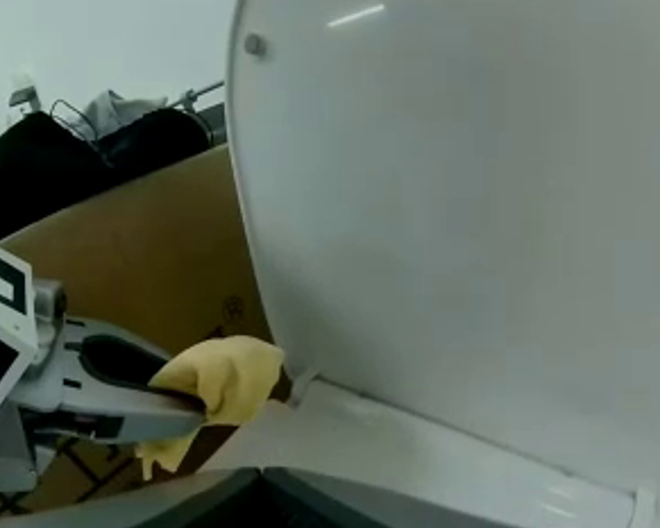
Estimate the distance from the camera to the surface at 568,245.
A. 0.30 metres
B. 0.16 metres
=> B
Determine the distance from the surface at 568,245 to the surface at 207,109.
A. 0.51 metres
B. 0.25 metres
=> A
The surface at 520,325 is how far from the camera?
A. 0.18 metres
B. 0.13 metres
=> A
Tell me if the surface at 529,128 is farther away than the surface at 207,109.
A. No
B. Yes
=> A
